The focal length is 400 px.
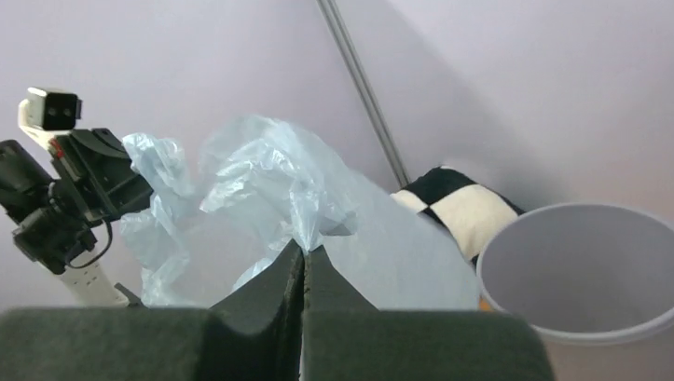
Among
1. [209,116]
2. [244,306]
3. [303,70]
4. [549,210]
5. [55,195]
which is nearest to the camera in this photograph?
[244,306]

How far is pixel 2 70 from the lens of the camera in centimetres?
73.4

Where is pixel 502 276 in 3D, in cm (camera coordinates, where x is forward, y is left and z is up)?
(59.7, -24.2, -12.6)

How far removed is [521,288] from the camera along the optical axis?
0.620 meters

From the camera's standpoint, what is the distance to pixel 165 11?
842mm

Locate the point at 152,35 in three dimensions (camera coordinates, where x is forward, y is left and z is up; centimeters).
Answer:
(83.8, 39.6, 33.1)

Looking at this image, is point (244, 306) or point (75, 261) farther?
point (75, 261)

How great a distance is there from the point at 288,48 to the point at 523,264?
28.18 inches

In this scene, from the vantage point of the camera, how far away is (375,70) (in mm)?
1047

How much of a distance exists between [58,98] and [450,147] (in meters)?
0.841

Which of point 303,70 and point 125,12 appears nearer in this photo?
point 125,12

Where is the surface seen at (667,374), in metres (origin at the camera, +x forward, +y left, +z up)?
(0.471, -0.379, -0.211)

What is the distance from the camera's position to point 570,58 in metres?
0.688

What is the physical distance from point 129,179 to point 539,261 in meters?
0.591

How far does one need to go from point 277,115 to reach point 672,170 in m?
0.792

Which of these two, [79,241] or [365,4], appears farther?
[365,4]

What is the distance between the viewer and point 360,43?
1026mm

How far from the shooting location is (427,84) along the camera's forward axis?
37.29 inches

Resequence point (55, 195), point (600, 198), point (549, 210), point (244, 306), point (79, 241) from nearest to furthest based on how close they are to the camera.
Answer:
point (244, 306) < point (55, 195) < point (79, 241) < point (549, 210) < point (600, 198)

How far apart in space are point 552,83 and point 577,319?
1.348ft

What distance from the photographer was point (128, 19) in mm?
812

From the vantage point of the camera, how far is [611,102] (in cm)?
68.3

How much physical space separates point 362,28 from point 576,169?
0.577 metres
